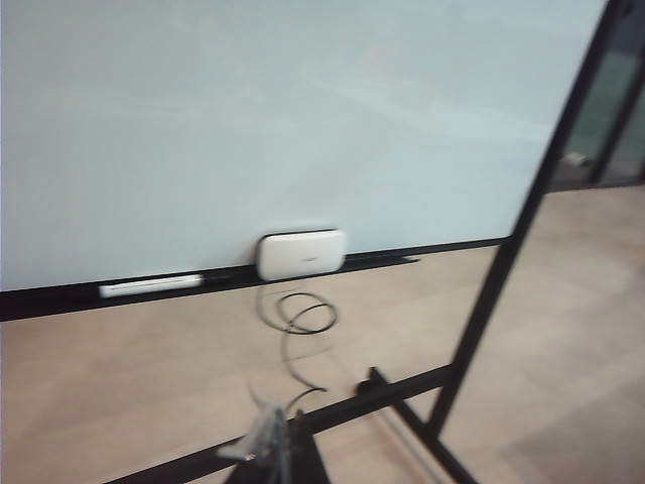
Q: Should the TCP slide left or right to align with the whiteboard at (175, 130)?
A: Left.
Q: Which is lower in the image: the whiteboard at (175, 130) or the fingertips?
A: The fingertips.
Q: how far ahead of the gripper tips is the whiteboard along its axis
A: 0.406 meters.
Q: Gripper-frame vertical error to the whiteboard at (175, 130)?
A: 0.049 meters down.
